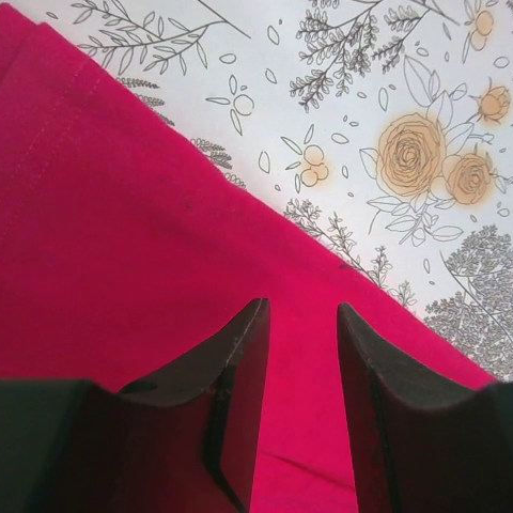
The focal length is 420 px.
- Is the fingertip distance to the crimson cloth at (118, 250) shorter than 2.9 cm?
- no
